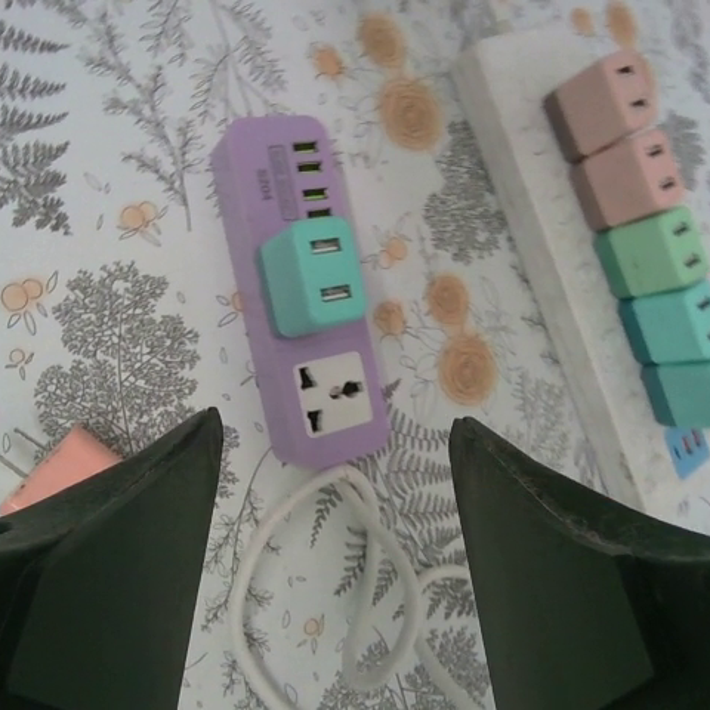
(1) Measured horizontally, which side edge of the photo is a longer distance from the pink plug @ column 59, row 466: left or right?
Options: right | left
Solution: right
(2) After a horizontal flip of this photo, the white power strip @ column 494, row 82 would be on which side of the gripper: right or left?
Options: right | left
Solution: left
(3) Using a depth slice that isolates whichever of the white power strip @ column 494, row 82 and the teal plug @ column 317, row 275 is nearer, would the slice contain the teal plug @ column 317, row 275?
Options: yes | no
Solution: yes
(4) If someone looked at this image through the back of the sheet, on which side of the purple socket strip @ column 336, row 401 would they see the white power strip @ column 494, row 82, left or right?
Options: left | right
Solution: left
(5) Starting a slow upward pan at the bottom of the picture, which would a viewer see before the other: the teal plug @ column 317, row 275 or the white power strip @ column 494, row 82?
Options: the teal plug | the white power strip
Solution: the teal plug
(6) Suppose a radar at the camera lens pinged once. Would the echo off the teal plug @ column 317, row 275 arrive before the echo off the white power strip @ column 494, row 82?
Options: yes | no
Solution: yes
